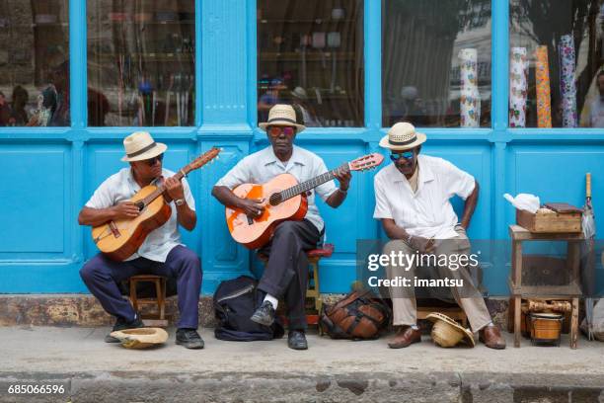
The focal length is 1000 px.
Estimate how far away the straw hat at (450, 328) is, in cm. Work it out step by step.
Edges: (426, 317), (473, 347)
Real size ≈ 34.4 cm
Size in pixels = √((473 − 426)² + (347 − 317)²) = 56 px
Distance = focal length × real size / size in pixels = 1000 × 34.4 / 56 = 614.3 cm
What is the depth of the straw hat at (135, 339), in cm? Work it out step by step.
Edges: (114, 339), (168, 333)
Real size ≈ 33.3 cm
Size in pixels = √((168 − 114)² + (339 − 333)²) = 54 px
Distance = focal length × real size / size in pixels = 1000 × 33.3 / 54 = 616.7 cm
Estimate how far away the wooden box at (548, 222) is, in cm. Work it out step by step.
Edges: (515, 220), (581, 222)
Real size ≈ 40.4 cm
Size in pixels = √((581 − 515)² + (222 − 220)²) = 66 px
Distance = focal length × real size / size in pixels = 1000 × 40.4 / 66 = 612.1 cm
